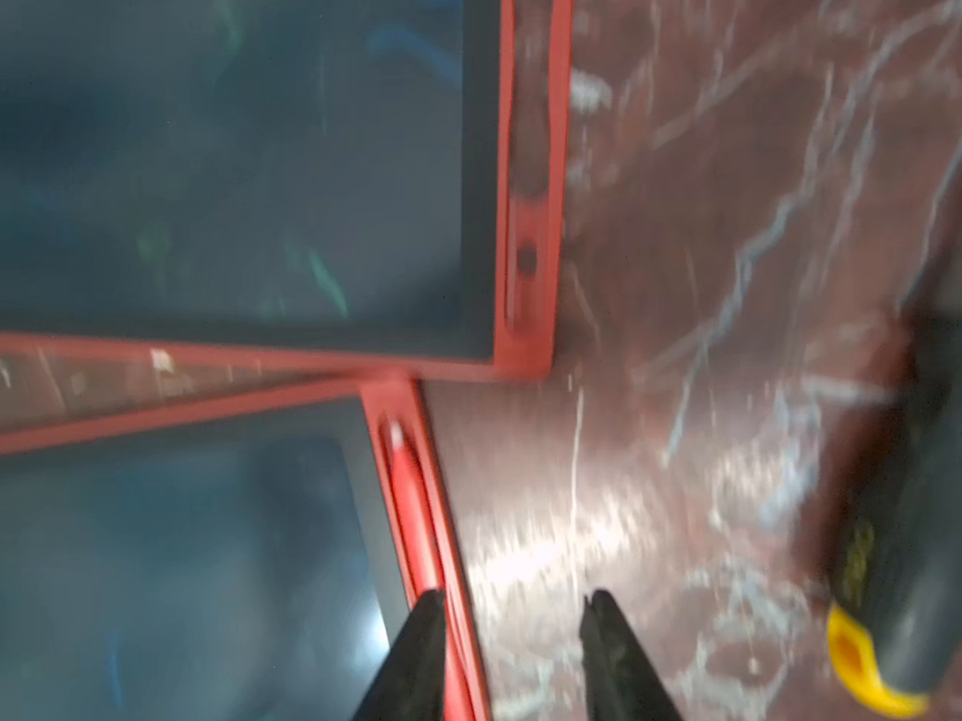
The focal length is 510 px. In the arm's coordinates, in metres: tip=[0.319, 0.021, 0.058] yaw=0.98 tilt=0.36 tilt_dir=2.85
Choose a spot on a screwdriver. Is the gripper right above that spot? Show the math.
Screwdriver: at (916, 546)
Going straight down, the gripper lands at: (533, 500)
Gap right in the picture ≈ 0.086 m
Gap up in the picture ≈ 0.005 m (measured in the arm's xy plane; from this camera angle, the point appears below the landing spot)
Picture right, in the arm's axes = (cos(yaw), sin(yaw)) = (cos(0.98), sin(0.98)) = (0.557, 0.830)
Picture up, in the arm's axes = (-sin(yaw), cos(yaw)) = (-0.830, 0.557)
Move = gap right × picture right + gap up × picture up = 0.086 × (0.557, 0.830) + 0.005 × (-0.830, 0.557) = (0.044, 0.074) m
Goal = tip + move = (0.319, 0.021) + (0.044, 0.074) = (0.363, 0.095) m
Distance to move = √(0.044² + 0.074²) = 0.086 m
Lined up (within 0.02 m)? 0.086 ≥ 0.02, so no
